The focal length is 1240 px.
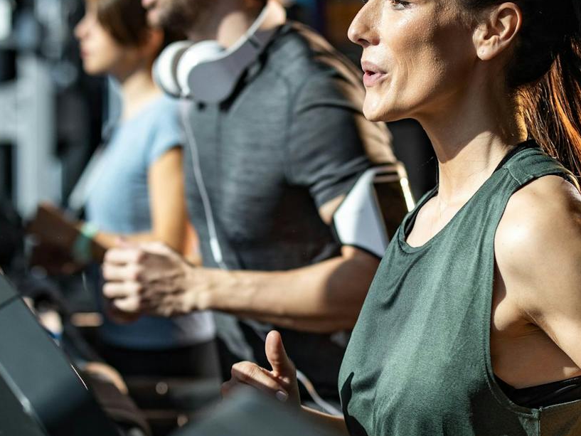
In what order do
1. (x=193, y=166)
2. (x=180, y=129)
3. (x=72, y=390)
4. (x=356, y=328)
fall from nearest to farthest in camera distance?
(x=72, y=390)
(x=356, y=328)
(x=193, y=166)
(x=180, y=129)

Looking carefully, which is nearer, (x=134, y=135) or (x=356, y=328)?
(x=356, y=328)

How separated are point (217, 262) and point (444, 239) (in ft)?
2.53

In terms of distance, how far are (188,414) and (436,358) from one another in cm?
152

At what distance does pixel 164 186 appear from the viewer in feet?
8.36

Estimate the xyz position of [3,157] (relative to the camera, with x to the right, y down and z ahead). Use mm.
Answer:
(-1858, -393, 8165)

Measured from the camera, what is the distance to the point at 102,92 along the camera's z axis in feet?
23.7

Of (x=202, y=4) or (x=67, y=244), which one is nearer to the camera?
(x=202, y=4)

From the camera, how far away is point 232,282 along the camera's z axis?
1.62m

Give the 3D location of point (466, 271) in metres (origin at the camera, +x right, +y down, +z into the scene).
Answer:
(0.14, 0.04, 1.00)

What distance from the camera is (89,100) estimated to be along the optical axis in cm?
681

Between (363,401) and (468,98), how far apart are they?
0.93 feet

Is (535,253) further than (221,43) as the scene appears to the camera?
No

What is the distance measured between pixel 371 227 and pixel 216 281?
28cm

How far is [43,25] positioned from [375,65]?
687cm

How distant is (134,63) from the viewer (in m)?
3.04

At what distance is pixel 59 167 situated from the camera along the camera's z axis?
29.7 feet

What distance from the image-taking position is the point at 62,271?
2.73 meters

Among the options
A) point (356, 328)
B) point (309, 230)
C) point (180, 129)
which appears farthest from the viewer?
point (180, 129)

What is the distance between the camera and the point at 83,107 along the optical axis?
21.8 feet

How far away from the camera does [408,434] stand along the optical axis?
103 cm

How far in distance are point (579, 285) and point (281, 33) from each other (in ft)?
2.76

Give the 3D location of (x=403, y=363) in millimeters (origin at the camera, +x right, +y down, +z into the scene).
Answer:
(95, 122, 1039)
